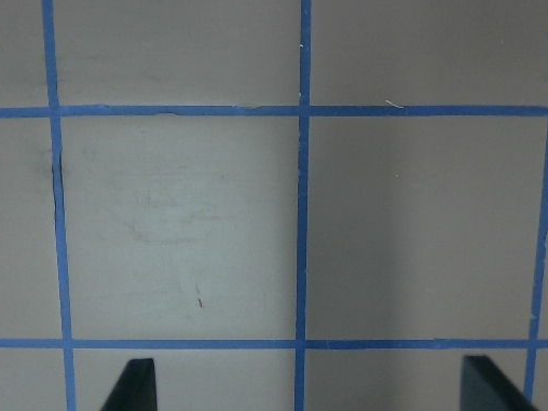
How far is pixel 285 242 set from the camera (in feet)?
1.65

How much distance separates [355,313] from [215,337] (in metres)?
0.15

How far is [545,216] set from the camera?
500 mm

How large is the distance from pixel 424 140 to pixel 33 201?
0.39 m

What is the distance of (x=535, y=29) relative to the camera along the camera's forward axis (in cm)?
46.7

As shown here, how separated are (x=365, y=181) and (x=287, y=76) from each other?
0.418 feet

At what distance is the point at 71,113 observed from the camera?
18.72 inches

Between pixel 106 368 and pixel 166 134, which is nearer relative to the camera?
pixel 166 134

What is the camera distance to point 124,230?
0.50 meters

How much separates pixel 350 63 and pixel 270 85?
0.08 meters

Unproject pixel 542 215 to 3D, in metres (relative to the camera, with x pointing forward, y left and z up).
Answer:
(0.500, -0.267, -0.010)

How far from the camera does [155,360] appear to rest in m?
0.52

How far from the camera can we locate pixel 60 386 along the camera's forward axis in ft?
1.73

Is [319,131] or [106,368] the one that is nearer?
[319,131]

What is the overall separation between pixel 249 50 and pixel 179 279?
23.7cm

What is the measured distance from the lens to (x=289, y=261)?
505mm

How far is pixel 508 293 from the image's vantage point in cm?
51.4

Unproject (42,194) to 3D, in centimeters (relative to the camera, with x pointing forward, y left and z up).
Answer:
(49.0, 22.8, 1.1)

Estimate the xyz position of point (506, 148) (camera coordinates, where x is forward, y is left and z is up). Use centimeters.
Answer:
(48.7, -22.6, 5.6)

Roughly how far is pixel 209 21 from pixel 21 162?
22.9 centimetres

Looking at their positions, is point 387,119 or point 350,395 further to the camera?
point 350,395
